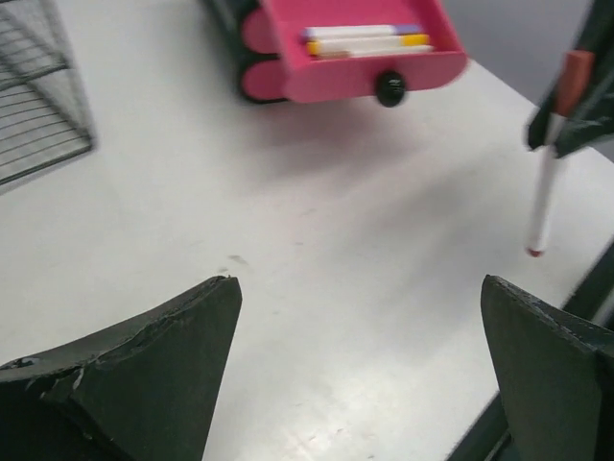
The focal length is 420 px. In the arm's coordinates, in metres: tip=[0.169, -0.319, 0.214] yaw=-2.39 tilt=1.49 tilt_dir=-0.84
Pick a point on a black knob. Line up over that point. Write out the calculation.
Black knob: pixel (389, 90)
Spot straight below the gripper: (298, 410)
Gap right in the picture ≈ 0.041 m
Gap up in the picture ≈ 0.229 m
Picture right, in the arm's axes = (cos(yaw), sin(yaw)) = (cos(-2.39), sin(-2.39)) = (-0.731, -0.683)
Picture up, in the arm's axes = (-sin(yaw), cos(yaw)) = (0.683, -0.731)
Move = gap right · picture right + gap up · picture up = 0.041 · (-0.731, -0.683) + 0.229 · (0.683, -0.731) = (0.126, -0.195) m
Target = tip + move = (0.169, -0.319) + (0.126, -0.195) = (0.295, -0.514) m
Distance to move = √(0.126² + (-0.195)²) = 0.232 m
Lined up to begin with (within 0.02 m)? 0.232 ≥ 0.02, so no
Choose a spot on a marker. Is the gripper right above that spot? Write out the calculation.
Marker: pixel (313, 34)
Spot straight below the gripper: (298, 410)
Gap right in the picture ≈ -0.027 m, ignoring height (the point only appears right of the landing spot because of the viewpoint)
Gap up in the picture ≈ 0.283 m
Picture right, in the arm's axes = (cos(yaw), sin(yaw)) = (cos(-2.39), sin(-2.39)) = (-0.731, -0.683)
Picture up, in the arm's axes = (-sin(yaw), cos(yaw)) = (0.683, -0.731)
Move = gap right · picture right + gap up · picture up = -0.027 · (-0.731, -0.683) + 0.283 · (0.683, -0.731) = (0.213, -0.188) m
Target = tip + move = (0.169, -0.319) + (0.213, -0.188) = (0.382, -0.507) m
Distance to move = √(0.213² + (-0.188)²) = 0.284 m
Lined up (within 0.02 m)? 0.284 ≥ 0.02, so no
